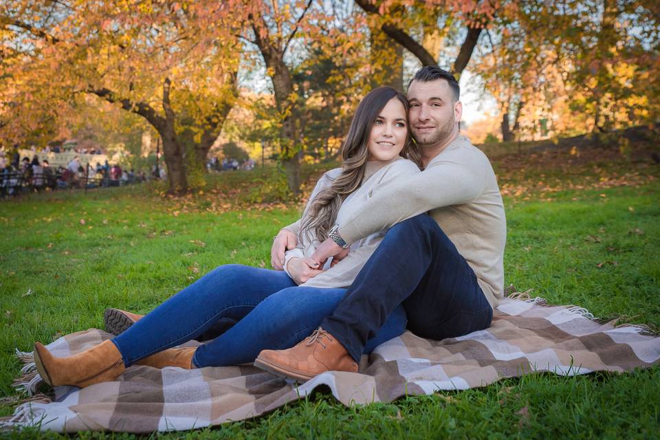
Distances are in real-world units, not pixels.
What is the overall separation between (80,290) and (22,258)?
2702 millimetres

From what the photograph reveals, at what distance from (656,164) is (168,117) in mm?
15023

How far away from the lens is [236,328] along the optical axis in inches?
102

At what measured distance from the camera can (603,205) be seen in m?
9.49

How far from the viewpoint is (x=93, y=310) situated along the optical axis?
13.6 ft

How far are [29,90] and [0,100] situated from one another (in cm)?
72

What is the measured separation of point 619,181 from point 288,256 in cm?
1244

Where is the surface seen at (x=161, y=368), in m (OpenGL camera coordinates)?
(-0.88, -0.78, -2.67)

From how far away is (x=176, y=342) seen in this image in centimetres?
266

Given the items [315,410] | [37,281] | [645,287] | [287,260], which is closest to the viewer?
[315,410]

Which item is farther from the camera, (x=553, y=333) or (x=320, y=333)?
(x=553, y=333)

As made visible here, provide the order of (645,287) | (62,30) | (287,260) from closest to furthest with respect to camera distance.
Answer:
(287,260)
(645,287)
(62,30)

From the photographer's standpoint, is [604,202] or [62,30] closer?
[604,202]

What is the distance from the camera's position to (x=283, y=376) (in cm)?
233

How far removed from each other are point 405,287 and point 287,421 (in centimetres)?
85

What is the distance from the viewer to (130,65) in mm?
12156

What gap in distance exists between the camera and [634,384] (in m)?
2.24

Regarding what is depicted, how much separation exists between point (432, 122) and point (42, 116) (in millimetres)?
14981

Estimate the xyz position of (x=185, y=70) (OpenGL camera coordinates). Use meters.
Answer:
(-3.47, 3.60, -12.22)

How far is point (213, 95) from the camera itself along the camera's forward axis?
15.3 metres

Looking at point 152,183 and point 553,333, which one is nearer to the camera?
point 553,333

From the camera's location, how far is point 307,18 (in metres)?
11.2

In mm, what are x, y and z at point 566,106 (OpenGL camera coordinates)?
(7163, 3430, -15375)
